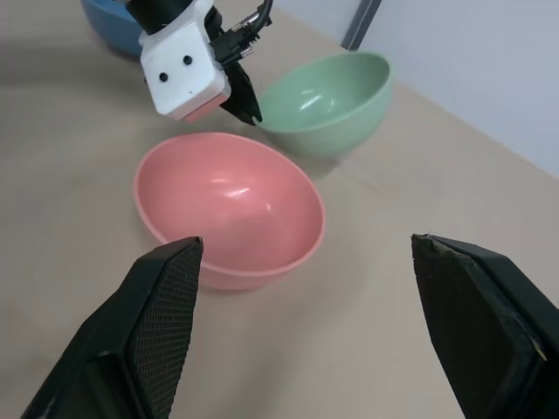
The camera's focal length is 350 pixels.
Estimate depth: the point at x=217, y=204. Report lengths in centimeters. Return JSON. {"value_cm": 29.1}
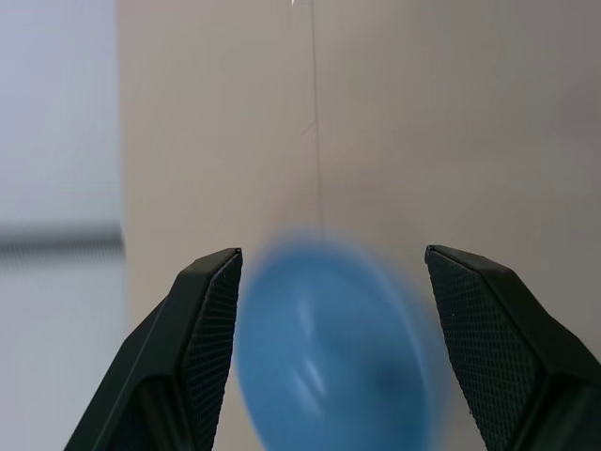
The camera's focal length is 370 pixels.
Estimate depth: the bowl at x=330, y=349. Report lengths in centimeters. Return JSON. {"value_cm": 21.9}
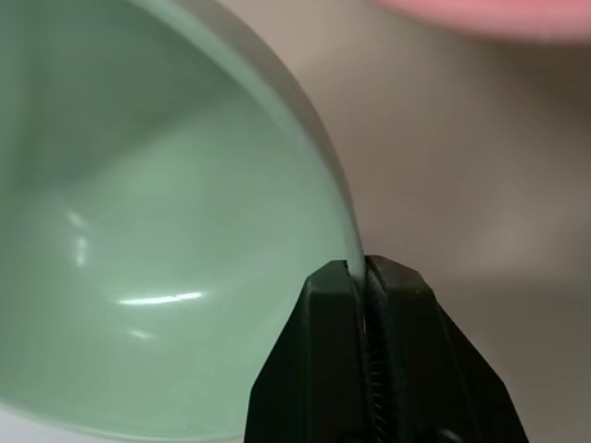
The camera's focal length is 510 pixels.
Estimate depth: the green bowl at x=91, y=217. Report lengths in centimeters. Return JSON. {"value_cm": 14.3}
